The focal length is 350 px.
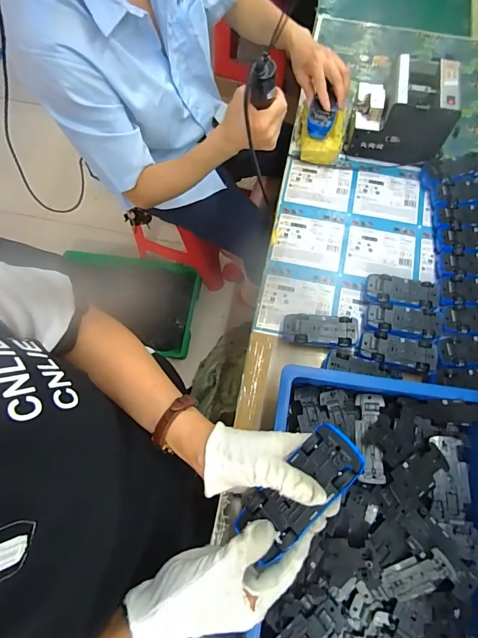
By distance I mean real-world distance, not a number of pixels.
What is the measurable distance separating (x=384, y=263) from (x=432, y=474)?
38.2 centimetres

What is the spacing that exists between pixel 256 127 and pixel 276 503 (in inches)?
21.23

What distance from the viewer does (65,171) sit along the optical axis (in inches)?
70.15

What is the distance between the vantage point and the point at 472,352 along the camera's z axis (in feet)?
1.855

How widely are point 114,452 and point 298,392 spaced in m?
0.280

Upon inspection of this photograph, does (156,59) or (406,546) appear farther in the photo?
(156,59)

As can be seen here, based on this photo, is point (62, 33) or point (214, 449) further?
point (62, 33)

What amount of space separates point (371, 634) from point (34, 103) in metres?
2.221

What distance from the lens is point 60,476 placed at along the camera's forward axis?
334mm

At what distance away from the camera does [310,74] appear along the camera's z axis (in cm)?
69.2

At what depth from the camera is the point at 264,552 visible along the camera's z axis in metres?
0.297

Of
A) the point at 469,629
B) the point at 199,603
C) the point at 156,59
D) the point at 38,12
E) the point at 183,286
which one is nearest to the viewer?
the point at 199,603

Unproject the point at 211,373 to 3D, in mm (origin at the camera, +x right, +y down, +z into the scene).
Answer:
(-83, 176, 1138)

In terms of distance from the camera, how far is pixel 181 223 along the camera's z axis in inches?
37.47

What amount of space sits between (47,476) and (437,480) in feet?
1.568

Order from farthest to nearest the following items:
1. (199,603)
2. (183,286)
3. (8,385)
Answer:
1. (183,286)
2. (199,603)
3. (8,385)

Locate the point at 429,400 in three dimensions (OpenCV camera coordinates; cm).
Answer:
(29.1, 12.4, 51.1)

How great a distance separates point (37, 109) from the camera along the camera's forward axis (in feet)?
5.680

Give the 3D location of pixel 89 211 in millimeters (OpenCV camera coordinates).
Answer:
(-637, -465, 1575)

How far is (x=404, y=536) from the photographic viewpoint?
445mm

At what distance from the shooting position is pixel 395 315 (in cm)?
59.3

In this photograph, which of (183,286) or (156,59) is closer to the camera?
(156,59)

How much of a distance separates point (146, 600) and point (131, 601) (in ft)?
0.057
